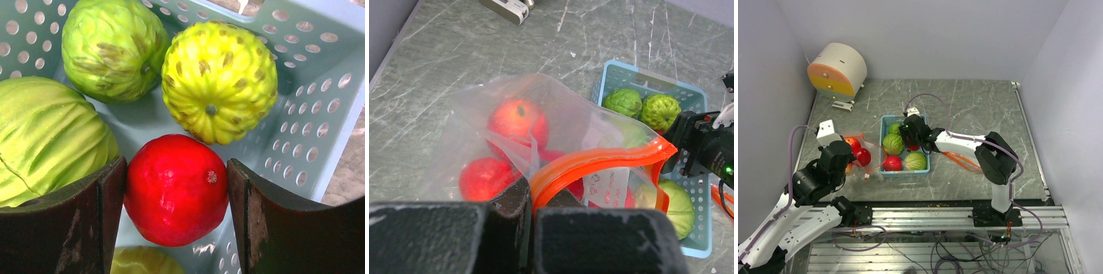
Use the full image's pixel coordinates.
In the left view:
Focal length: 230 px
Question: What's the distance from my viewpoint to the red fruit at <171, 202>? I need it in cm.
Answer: 11.8 cm.

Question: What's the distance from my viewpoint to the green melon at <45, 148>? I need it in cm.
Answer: 11.1 cm.

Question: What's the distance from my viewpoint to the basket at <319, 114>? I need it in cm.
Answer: 13.2 cm.

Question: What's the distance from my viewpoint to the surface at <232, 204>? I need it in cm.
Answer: 13.2 cm.

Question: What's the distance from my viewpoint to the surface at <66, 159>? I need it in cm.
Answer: 11.5 cm.

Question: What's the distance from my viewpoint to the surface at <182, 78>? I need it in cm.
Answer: 12.4 cm.

